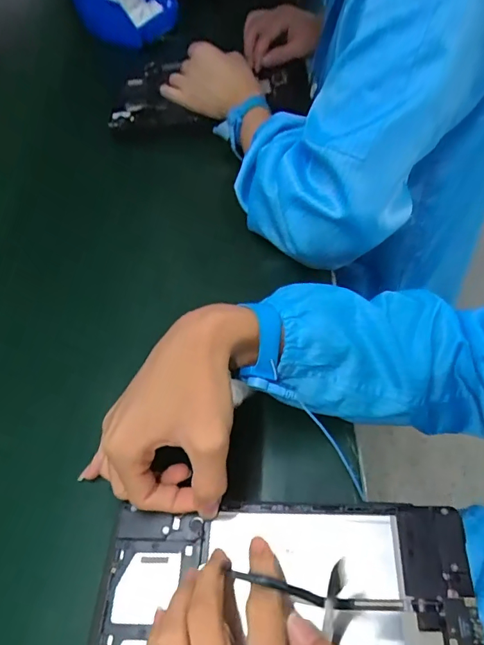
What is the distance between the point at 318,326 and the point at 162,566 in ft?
0.650

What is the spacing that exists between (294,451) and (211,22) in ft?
2.996

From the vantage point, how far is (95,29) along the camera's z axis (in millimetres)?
792

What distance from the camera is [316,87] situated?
0.646 meters

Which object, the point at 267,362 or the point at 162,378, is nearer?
the point at 162,378

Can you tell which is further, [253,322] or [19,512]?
[19,512]

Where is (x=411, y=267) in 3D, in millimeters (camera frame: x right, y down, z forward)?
(237, -75, 631)

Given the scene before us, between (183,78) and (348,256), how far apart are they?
0.331m

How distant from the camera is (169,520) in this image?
320 millimetres

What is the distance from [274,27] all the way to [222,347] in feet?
1.849

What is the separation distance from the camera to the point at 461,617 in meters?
0.265

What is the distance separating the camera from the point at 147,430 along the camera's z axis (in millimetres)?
291

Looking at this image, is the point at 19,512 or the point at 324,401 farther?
the point at 19,512

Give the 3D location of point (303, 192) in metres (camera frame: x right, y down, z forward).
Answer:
(0.057, -0.115, 0.420)

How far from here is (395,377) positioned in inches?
13.70

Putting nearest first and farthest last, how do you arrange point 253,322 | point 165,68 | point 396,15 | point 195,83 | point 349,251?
1. point 253,322
2. point 396,15
3. point 349,251
4. point 195,83
5. point 165,68

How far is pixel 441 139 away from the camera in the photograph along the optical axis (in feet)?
1.498

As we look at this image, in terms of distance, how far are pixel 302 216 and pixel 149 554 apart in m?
0.310

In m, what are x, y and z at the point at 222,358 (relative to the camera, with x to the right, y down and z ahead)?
(-0.012, 0.024, 0.302)

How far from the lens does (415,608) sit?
271mm

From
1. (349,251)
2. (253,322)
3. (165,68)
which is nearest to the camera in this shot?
(253,322)

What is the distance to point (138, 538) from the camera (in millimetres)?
317

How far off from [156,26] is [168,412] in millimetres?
744
